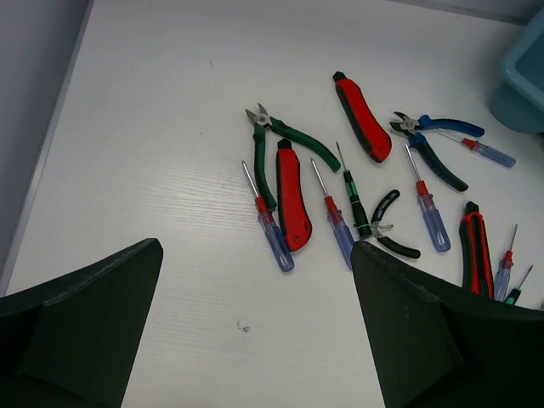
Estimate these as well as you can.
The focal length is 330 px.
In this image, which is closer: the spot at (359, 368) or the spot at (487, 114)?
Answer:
The spot at (359, 368)
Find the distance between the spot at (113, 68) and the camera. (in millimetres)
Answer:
Around 471 mm
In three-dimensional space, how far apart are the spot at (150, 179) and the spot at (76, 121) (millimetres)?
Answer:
Around 132 mm
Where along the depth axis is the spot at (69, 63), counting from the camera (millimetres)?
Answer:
Around 511 mm
